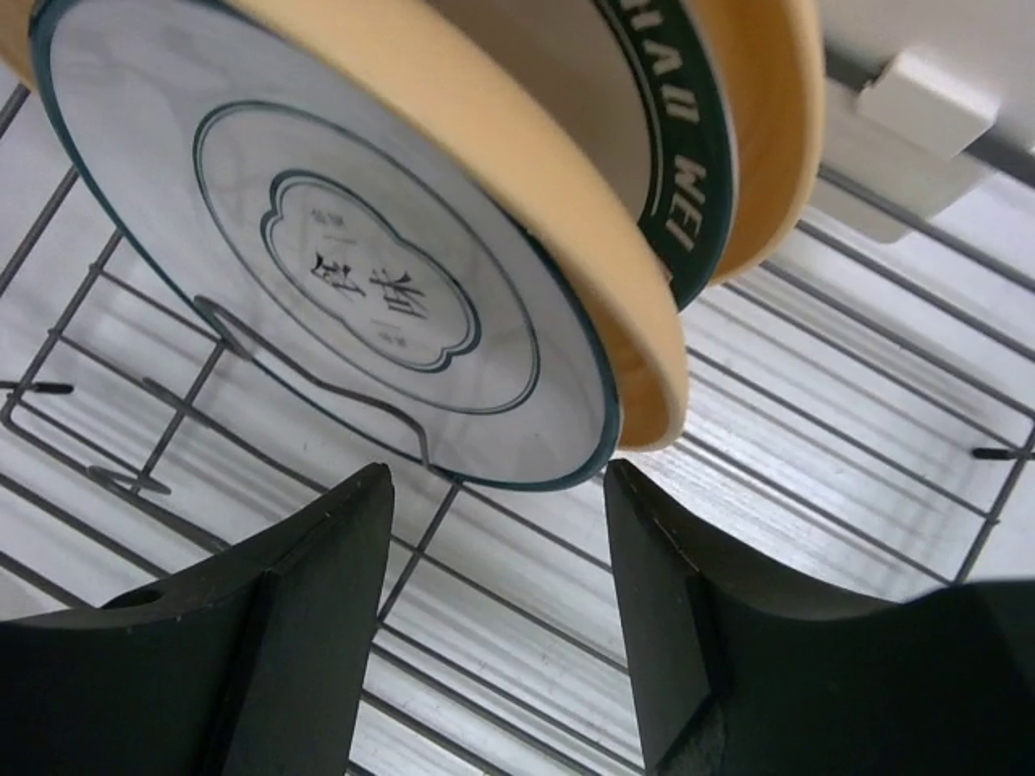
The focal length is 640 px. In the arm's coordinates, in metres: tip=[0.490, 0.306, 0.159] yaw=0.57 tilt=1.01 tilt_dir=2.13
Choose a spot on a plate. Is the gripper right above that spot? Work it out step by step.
Plate: pixel (285, 194)
Going straight down, the gripper lands at: (501, 476)
Offset right in the image ≈ -0.056 m
Offset up in the image ≈ 0.074 m
Image right, in the arm's axes = (cos(yaw), sin(yaw)) = (cos(0.57), sin(0.57)) = (0.842, 0.540)
Image up, in the arm's axes = (-sin(yaw), cos(yaw)) = (-0.540, 0.842)
Move = offset right × image right + offset up × image up = -0.056 × (0.842, 0.540) + 0.074 × (-0.540, 0.842) = (-0.087, 0.032) m
New position = tip + move = (0.490, 0.306) + (-0.087, 0.032) = (0.403, 0.338) m
Distance to move = √((-0.087)² + 0.032²) = 0.093 m
Lined up (within 0.02 m)? 0.093 ≥ 0.02, so no
